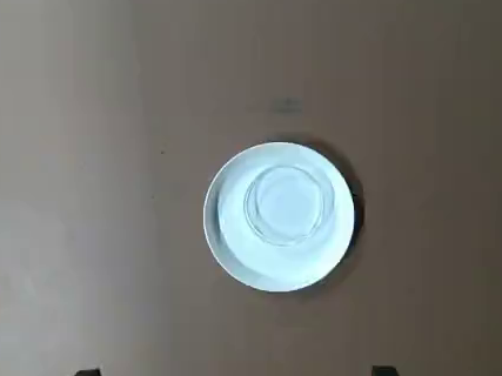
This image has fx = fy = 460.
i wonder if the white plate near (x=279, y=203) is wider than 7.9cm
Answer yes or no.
yes
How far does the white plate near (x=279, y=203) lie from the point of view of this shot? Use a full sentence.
From the lens, the white plate near (x=279, y=203) is about 570mm away.
